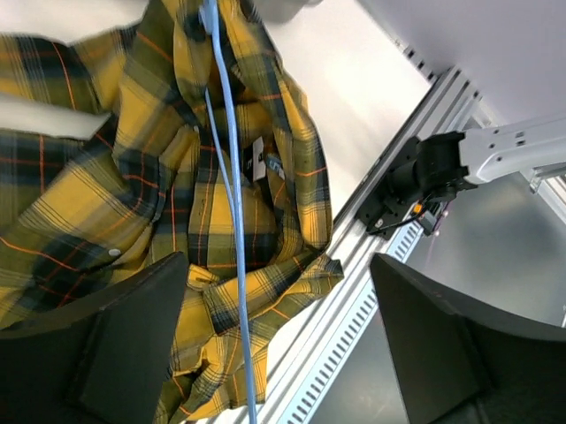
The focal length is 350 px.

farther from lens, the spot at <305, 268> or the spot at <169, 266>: The spot at <305, 268>.
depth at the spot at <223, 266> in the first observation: 0.401 meters.
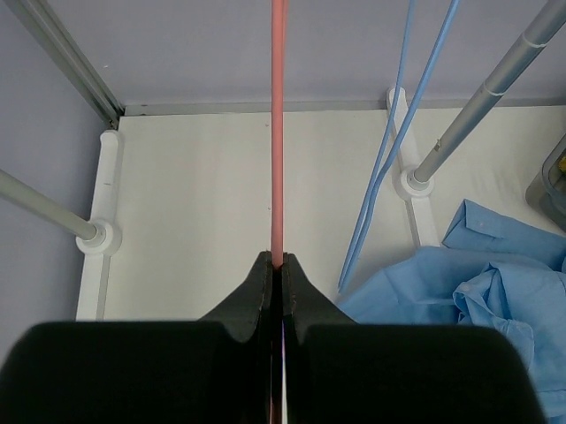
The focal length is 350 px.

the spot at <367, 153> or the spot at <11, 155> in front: The spot at <11, 155>.
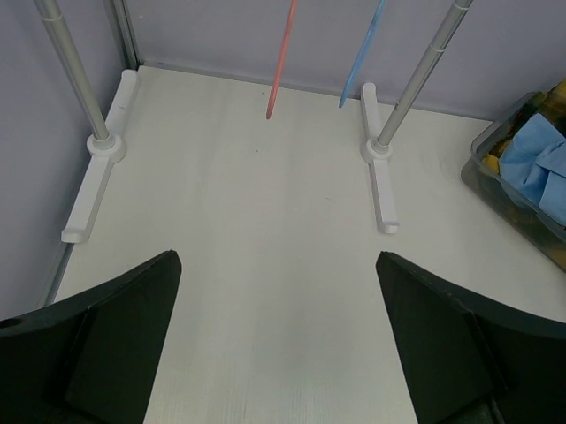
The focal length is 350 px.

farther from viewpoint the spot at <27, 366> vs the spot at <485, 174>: The spot at <485, 174>.
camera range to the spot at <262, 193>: 0.622 meters.
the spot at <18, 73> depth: 0.416 meters.
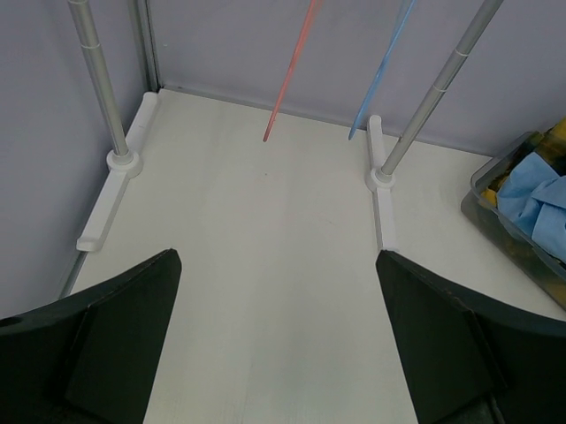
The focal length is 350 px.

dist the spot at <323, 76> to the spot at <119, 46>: 0.401 meters.
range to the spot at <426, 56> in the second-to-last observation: 0.493 meters.
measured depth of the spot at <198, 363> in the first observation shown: 0.348 meters.
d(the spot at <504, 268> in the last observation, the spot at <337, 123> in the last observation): 0.475 meters.
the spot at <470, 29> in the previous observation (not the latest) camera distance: 0.649 meters.
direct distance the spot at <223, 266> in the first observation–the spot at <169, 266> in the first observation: 0.279 meters.
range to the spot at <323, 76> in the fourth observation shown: 0.740 meters.
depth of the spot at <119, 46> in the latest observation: 0.619 meters.
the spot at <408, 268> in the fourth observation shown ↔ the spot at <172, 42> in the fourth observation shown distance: 0.751 meters.
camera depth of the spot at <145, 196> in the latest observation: 0.623 meters.
